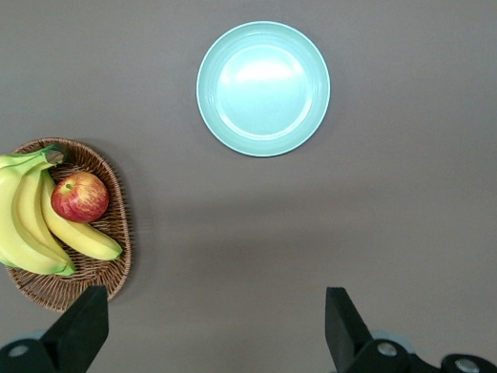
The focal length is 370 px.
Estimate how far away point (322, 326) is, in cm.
60.1
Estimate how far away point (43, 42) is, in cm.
57.4
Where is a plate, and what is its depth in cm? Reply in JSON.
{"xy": [262, 84], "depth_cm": 56.4}
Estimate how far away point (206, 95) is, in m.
0.557
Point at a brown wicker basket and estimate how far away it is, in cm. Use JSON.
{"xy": [54, 293], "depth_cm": 59.8}
